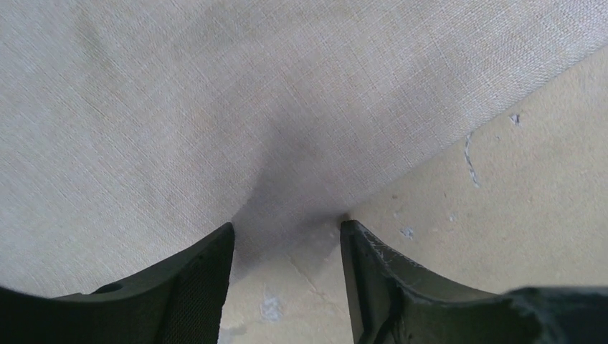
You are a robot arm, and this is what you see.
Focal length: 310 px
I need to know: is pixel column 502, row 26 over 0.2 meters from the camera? No
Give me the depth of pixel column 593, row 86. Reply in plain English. The z-distance from the camera to pixel column 593, row 86 is 0.127 meters.
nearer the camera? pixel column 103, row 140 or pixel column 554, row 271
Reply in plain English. Between pixel column 103, row 140 and pixel column 554, row 271, the lens is nearest to pixel column 103, row 140.
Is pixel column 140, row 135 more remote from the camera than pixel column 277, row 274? No
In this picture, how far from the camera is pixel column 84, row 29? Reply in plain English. The photo places pixel column 84, row 29 at a depth of 0.115 meters.
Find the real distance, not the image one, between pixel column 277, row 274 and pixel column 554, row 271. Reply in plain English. As the crow flies, pixel column 277, row 274 to pixel column 554, row 271 is 0.151 meters.
